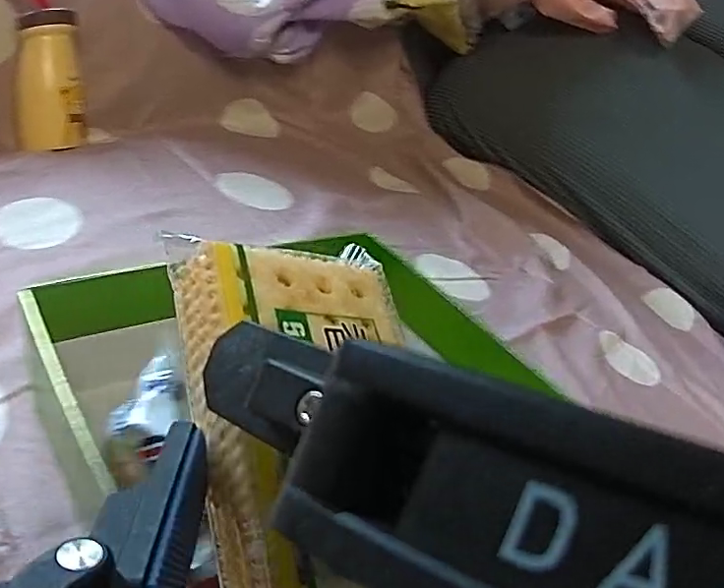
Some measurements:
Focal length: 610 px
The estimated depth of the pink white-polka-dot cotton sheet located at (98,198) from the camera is 45.9 cm.
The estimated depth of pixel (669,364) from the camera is 55.1 cm.
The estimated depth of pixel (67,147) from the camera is 52.3 cm.
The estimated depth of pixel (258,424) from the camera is 10.5 cm.
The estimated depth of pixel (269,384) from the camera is 10.2 cm.
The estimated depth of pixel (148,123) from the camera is 62.3 cm.
